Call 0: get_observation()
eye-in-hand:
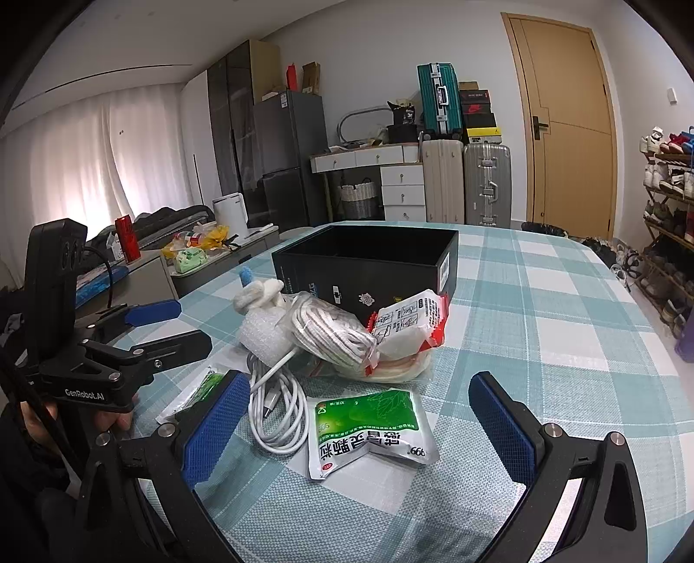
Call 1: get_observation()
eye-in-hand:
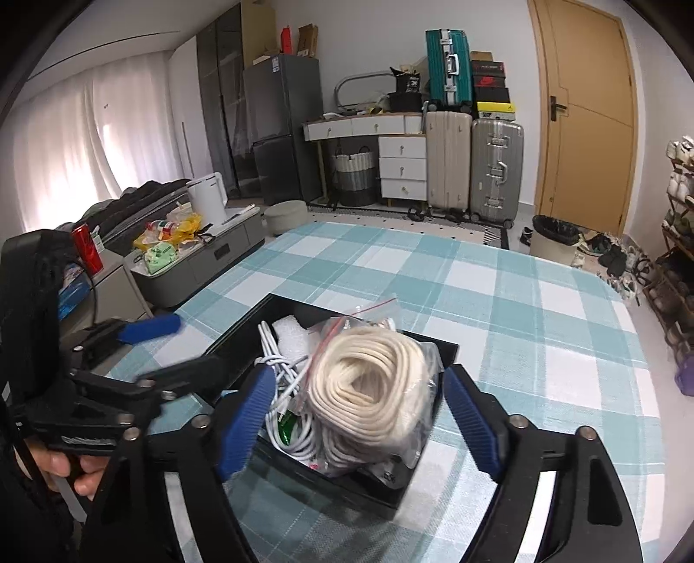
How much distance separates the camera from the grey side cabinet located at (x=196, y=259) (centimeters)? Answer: About 82 cm
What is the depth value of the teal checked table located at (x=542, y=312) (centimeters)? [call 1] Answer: About 30 cm
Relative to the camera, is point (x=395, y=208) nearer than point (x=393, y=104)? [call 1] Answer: No
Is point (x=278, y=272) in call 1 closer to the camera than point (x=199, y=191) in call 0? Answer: Yes
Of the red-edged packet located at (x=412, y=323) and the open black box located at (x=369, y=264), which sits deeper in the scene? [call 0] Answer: The open black box
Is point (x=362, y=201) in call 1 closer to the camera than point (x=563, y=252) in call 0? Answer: No
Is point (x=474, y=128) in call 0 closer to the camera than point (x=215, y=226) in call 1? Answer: No
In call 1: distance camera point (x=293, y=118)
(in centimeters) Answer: About 176 cm
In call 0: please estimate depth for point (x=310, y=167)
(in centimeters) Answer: About 219 cm
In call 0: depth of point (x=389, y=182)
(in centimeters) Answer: About 193 cm
